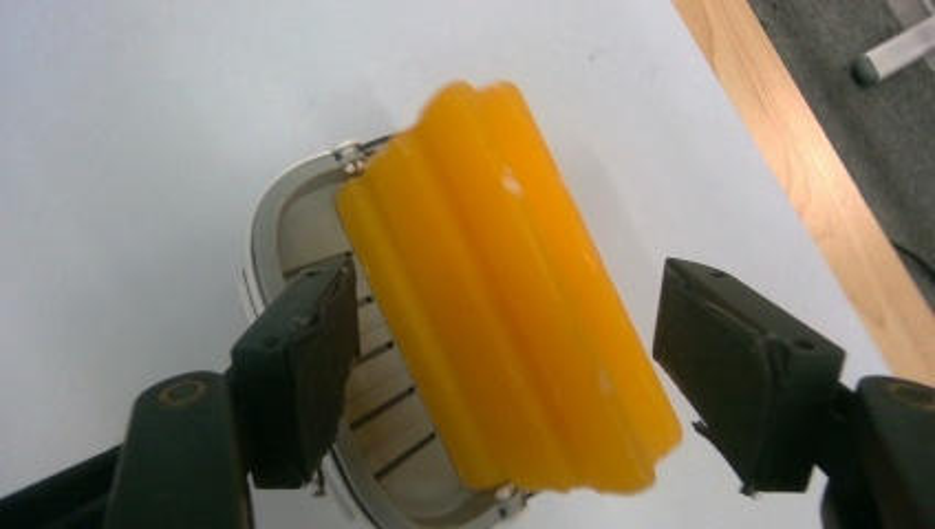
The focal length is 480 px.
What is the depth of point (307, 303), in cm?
8.1
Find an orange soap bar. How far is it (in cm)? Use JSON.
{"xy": [536, 382], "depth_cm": 12.2}
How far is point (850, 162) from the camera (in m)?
1.062
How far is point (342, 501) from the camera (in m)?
0.137
